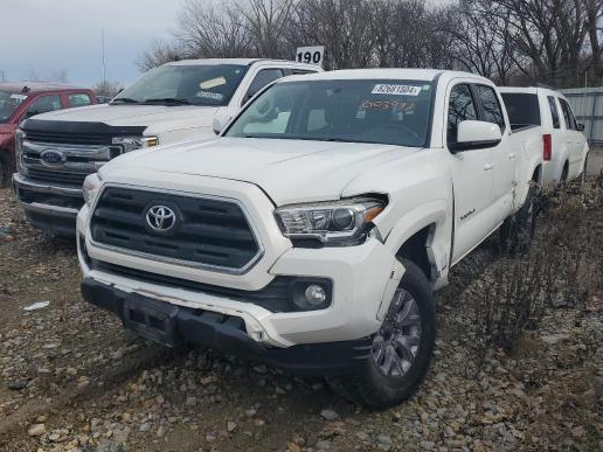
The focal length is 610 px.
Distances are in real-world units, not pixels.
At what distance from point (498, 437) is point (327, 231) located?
4.88 feet

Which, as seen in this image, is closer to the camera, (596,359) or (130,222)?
(130,222)

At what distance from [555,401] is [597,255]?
311cm

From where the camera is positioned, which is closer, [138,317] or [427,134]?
[138,317]

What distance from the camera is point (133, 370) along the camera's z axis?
388 cm

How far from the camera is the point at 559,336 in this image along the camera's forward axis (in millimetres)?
4620

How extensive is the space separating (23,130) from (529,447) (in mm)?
5706

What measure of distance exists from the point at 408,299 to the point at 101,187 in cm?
188

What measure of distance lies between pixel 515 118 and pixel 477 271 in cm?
395

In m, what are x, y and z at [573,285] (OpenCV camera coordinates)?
(2.43, 0.53, 5.47)

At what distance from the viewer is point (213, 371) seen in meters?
3.85

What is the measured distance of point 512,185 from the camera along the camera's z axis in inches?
231

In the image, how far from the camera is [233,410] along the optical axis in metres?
3.49

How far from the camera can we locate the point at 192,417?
3415mm

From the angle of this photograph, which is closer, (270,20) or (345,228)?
(345,228)

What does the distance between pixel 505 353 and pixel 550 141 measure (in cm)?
497

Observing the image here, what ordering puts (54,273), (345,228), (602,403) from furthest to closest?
1. (54,273)
2. (602,403)
3. (345,228)

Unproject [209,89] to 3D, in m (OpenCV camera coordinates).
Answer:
(-1.09, -1.62, 7.19)

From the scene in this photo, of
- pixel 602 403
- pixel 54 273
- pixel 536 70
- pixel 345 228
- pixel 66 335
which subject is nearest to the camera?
pixel 345 228

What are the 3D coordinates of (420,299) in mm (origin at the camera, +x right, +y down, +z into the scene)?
(681, 423, 3506)

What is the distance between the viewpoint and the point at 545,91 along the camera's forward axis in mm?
9327

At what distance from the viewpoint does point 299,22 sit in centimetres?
3476

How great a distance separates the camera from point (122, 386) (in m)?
3.73
